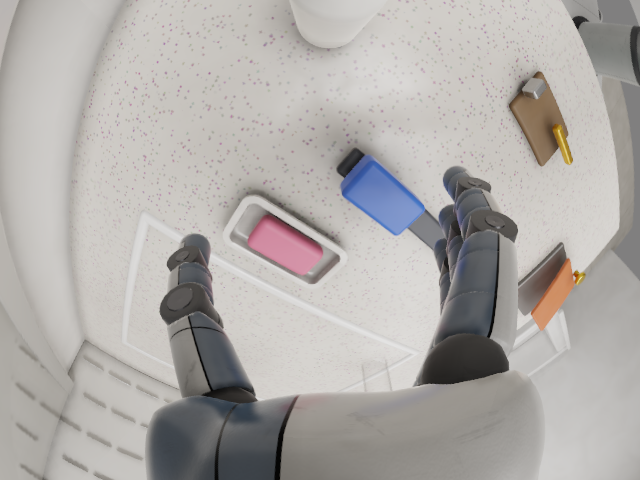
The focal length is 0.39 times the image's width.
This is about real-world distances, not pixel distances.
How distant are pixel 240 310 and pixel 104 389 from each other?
22.08 inches

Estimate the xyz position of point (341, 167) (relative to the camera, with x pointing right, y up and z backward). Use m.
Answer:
(0.020, 0.066, -0.222)

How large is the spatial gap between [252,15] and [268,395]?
72.7 cm

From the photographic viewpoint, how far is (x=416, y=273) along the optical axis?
0.32m

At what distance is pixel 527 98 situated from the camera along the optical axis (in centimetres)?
17.1

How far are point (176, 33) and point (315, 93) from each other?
0.482 feet

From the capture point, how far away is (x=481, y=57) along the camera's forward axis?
0.16m

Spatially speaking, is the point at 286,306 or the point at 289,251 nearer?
the point at 289,251

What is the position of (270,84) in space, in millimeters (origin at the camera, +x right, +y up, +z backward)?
(-43, 134, -186)

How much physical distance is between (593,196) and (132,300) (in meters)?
0.82

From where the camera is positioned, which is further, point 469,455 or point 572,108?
point 572,108

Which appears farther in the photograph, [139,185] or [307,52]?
[139,185]

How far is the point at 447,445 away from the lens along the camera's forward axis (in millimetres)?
22

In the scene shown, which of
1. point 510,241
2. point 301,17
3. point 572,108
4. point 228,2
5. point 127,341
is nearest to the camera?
point 510,241

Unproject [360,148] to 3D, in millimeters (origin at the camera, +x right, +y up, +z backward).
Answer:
(38, 85, -223)

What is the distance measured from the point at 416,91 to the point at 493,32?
11.6 centimetres

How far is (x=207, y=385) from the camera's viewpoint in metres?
0.06

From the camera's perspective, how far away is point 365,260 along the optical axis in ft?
0.98

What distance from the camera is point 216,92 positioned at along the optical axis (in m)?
0.19

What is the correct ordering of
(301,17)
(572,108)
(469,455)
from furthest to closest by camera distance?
(572,108), (301,17), (469,455)

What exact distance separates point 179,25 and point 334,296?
1.188 feet

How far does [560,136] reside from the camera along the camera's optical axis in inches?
6.64

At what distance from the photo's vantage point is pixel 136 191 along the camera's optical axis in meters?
0.24
